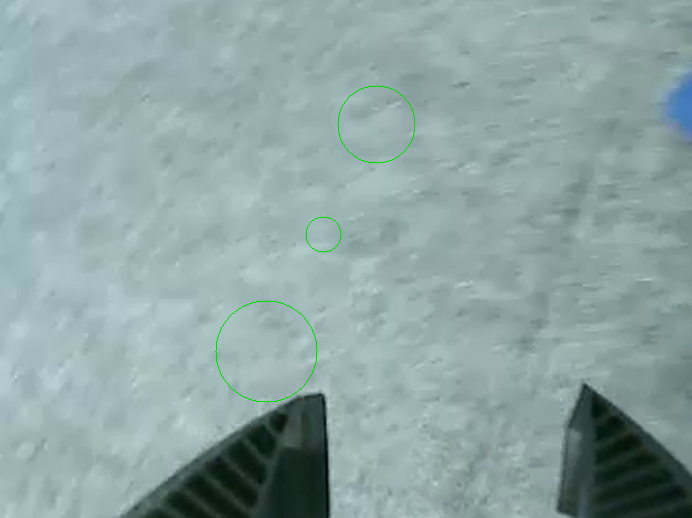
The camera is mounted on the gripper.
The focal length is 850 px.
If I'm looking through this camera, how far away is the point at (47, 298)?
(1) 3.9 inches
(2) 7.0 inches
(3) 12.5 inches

3

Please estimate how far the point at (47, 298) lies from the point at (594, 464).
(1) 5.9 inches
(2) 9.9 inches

2

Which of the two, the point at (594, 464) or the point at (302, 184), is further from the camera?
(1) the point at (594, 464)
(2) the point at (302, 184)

2

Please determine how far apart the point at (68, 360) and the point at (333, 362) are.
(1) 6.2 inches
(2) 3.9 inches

2

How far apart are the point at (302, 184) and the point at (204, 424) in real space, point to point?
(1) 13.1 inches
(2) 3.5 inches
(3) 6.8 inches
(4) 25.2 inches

2

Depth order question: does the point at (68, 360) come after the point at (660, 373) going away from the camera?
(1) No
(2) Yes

2

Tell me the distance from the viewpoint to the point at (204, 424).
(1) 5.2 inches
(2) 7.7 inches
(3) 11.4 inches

3

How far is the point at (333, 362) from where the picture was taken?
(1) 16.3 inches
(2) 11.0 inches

2

